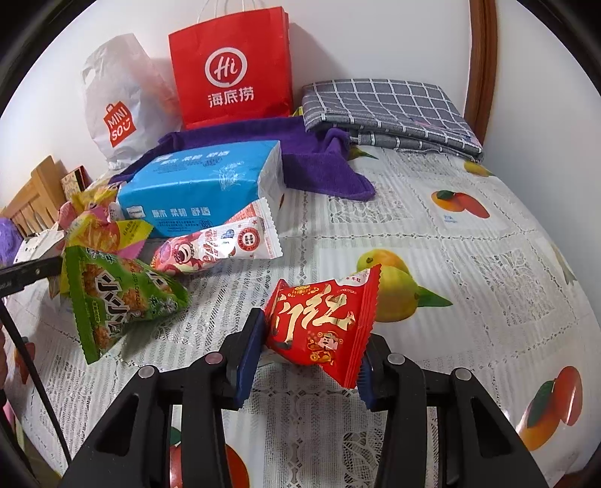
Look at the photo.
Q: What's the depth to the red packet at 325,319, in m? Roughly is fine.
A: 0.10m
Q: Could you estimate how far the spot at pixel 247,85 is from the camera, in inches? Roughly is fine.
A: 13in
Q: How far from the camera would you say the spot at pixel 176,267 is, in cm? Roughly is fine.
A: 15cm
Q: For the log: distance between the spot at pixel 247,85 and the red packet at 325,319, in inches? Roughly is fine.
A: 17in
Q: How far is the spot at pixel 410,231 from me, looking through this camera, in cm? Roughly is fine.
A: 19cm
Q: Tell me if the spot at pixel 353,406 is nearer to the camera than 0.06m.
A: No
